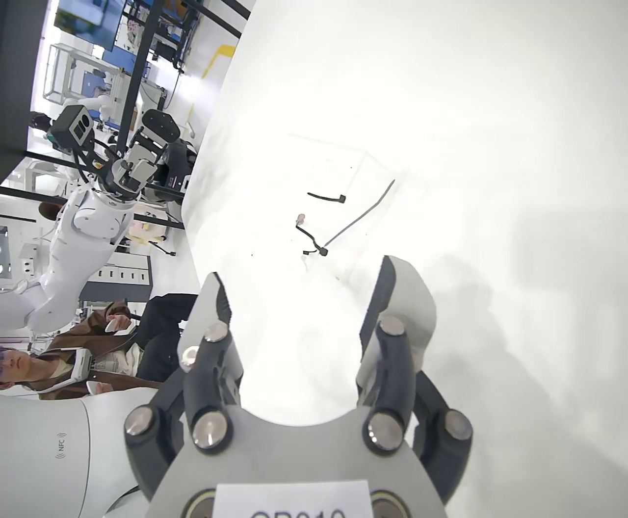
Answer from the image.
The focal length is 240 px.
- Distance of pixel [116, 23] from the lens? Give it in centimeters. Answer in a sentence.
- The range from the camera to pixel [116, 23] is 269.2 cm.
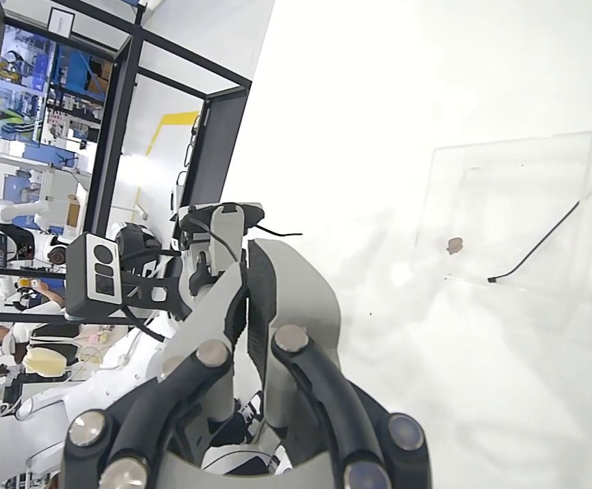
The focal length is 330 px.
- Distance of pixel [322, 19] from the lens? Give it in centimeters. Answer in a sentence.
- The range from the camera to pixel [322, 19] is 45.6 cm.
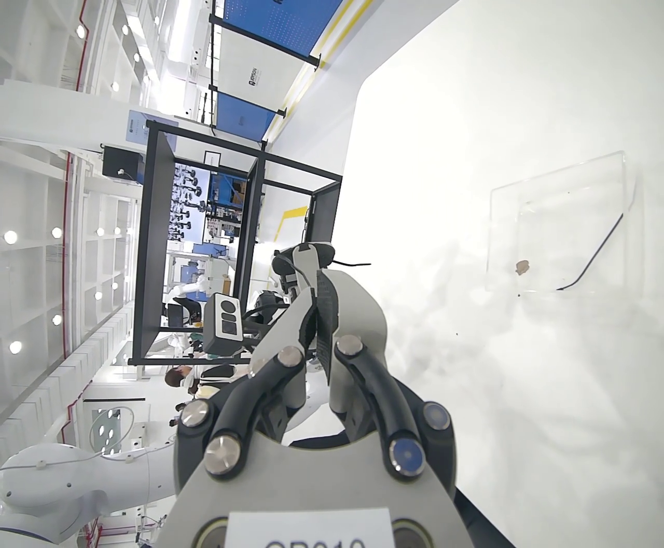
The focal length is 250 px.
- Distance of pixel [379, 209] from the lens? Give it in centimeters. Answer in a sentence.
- The range from the camera to pixel [379, 209] is 45.4 cm.
